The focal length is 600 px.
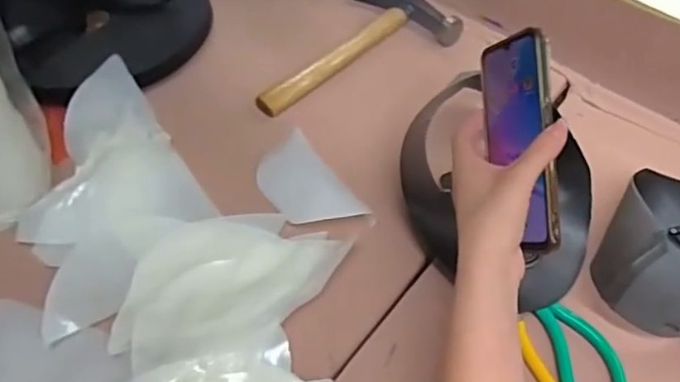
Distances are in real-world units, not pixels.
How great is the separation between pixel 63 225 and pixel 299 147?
0.637 feet

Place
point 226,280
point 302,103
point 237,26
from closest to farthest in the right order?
point 226,280 → point 302,103 → point 237,26

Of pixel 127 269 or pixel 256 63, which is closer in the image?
pixel 127 269

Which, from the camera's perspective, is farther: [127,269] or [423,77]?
[423,77]

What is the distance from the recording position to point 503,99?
465 millimetres

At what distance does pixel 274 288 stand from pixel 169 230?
4.20 inches

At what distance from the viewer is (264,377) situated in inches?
16.86

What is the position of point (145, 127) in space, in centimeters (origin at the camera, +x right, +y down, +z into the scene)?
(-17.0, -5.7, 57.4)

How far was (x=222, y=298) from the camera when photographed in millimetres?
478

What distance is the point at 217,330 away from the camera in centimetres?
45.3

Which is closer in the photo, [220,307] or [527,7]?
[220,307]

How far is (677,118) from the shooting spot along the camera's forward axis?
596 mm

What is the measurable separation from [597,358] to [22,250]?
0.448 meters

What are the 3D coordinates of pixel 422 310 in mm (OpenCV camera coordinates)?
(67, 96, 475)

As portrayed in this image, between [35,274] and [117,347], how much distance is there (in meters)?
0.095

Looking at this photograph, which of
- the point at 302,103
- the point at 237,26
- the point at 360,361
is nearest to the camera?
the point at 360,361

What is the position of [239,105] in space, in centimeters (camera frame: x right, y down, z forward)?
(-9.3, -8.3, 59.9)

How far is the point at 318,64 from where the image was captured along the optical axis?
644mm

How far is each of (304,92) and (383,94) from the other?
81 mm

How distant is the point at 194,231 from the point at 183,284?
4.9 centimetres

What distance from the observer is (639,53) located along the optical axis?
23.58 inches

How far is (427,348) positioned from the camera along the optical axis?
0.454 meters

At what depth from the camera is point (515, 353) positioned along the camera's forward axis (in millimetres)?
367
